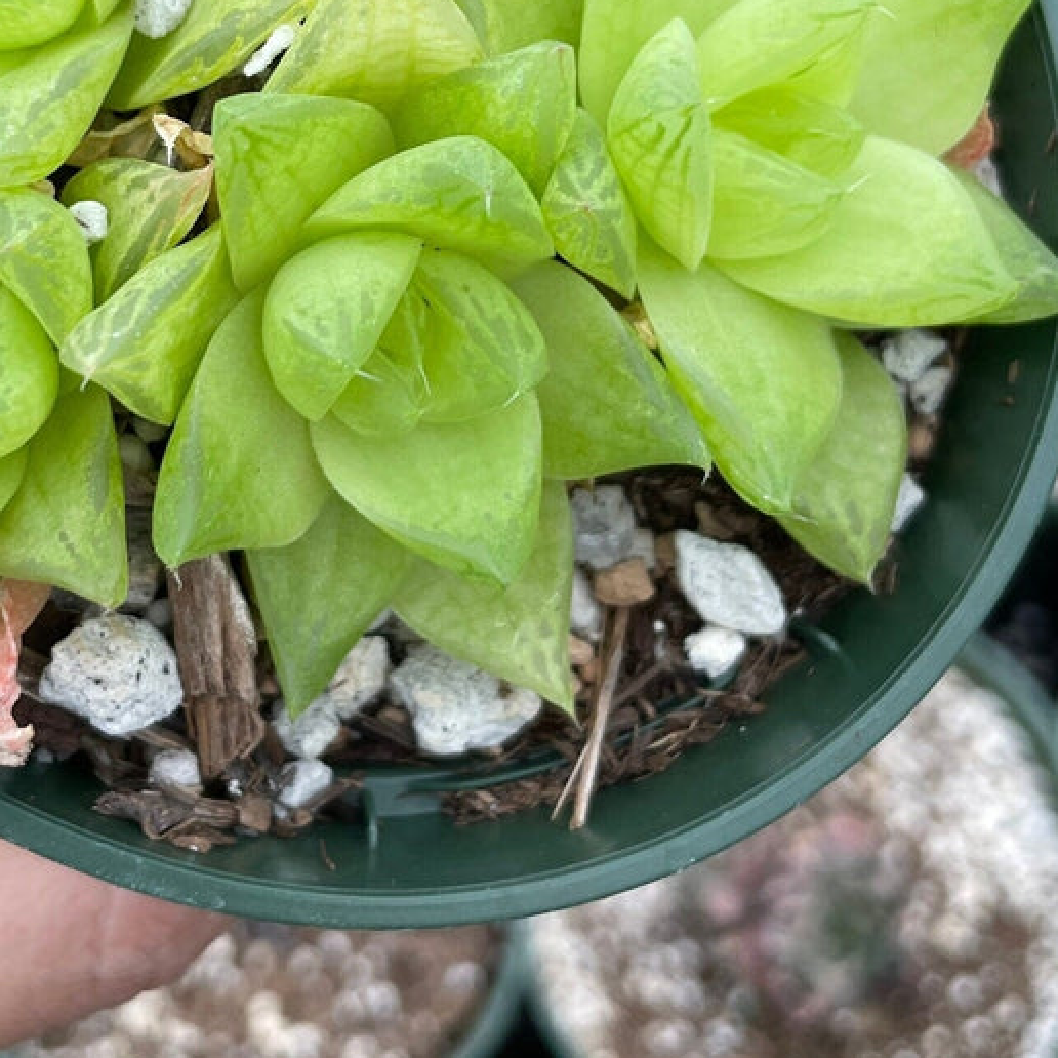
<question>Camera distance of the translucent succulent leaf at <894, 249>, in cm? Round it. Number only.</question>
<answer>19</answer>
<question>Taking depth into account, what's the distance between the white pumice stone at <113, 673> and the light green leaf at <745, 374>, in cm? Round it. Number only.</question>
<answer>5</answer>
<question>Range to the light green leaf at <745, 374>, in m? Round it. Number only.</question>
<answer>0.18</answer>
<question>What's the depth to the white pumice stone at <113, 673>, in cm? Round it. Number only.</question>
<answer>19</answer>
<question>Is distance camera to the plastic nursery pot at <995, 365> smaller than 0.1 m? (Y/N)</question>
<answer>N.</answer>
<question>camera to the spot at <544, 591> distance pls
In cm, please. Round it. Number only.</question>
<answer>19</answer>
